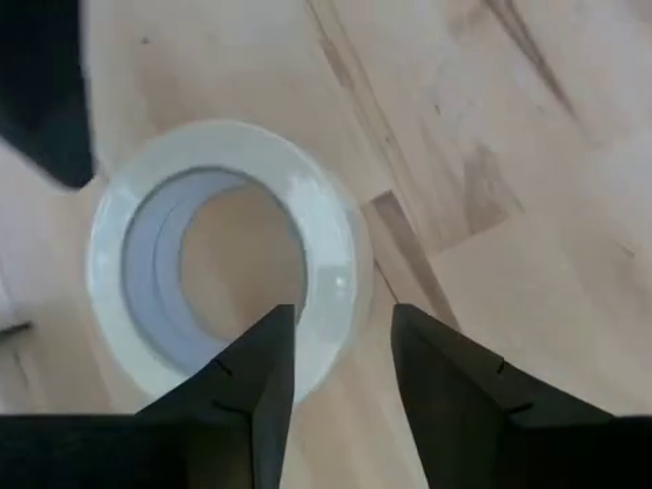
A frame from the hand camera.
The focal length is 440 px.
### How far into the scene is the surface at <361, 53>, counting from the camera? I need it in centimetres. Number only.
18.2

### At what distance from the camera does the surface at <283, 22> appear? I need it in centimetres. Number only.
19.1

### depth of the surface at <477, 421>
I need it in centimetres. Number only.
6.9

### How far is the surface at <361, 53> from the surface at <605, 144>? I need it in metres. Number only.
0.098

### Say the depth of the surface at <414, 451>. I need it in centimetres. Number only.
18.1

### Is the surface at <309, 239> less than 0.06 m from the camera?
no

